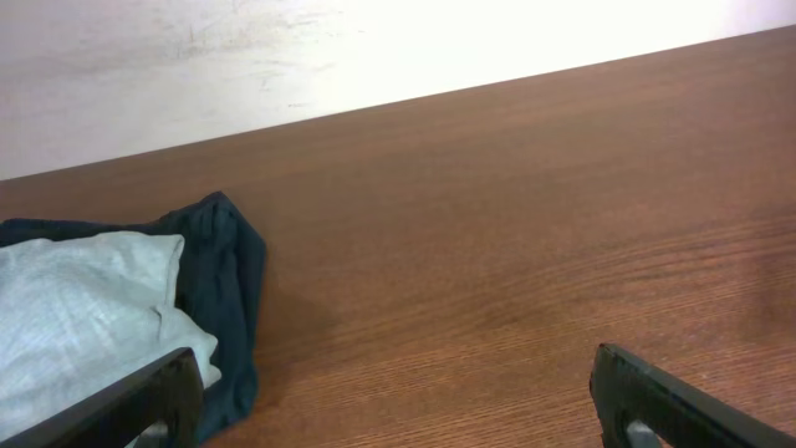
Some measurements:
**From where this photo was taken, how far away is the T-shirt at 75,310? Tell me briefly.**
215 millimetres or so.

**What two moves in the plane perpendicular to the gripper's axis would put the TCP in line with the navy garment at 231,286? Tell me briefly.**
Go 123 millimetres to the left and 99 millimetres down.

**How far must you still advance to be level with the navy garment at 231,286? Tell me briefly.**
It's 175 millimetres.

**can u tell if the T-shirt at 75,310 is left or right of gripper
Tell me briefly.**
Left, judging by the image.

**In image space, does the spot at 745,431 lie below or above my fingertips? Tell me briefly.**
The spot at 745,431 appears below the fingertips in the picture.

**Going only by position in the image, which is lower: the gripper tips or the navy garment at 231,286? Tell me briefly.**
The gripper tips are lower in the image.

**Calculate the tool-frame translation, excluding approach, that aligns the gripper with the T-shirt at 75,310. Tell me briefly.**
It's 174 millimetres to the left and 64 millimetres down.

